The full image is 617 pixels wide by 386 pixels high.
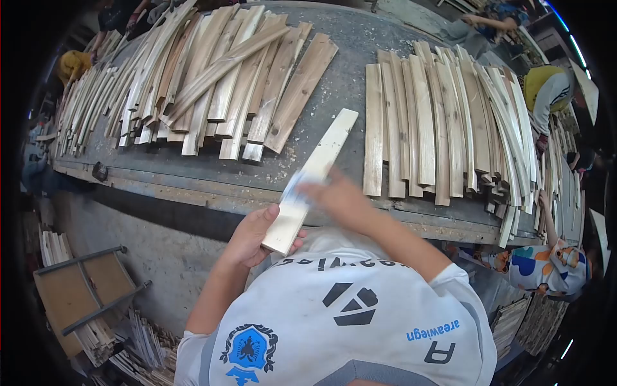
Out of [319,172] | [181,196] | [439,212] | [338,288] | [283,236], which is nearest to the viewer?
[338,288]

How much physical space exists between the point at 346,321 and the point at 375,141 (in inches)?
18.74

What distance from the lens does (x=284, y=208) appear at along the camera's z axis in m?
0.328

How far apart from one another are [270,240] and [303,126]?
368mm

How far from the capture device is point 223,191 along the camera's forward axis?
0.511 metres

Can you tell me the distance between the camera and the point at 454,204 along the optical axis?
0.577 meters

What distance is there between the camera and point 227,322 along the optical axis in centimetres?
17.1

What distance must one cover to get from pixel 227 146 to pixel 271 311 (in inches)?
15.76

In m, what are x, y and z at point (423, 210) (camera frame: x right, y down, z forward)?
(0.327, 0.020, 0.564)

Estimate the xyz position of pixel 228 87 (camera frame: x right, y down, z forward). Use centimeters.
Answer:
(-22.7, -29.2, 39.2)

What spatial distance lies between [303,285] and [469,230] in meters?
0.689

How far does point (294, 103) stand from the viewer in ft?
1.598

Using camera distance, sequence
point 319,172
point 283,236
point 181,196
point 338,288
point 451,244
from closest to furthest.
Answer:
point 338,288 < point 283,236 < point 319,172 < point 181,196 < point 451,244

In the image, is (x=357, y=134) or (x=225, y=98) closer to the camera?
(x=225, y=98)

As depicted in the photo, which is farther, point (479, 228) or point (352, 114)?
point (479, 228)

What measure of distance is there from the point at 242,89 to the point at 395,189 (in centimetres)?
48.8

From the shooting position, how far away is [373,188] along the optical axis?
520mm

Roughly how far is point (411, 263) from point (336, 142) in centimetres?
30.3

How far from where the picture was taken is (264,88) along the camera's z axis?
1.519 feet

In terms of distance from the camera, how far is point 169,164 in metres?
0.500

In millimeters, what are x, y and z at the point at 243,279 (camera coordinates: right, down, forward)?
(-124, 122, 288)

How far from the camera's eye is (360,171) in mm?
540

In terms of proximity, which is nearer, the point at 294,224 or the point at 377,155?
the point at 294,224
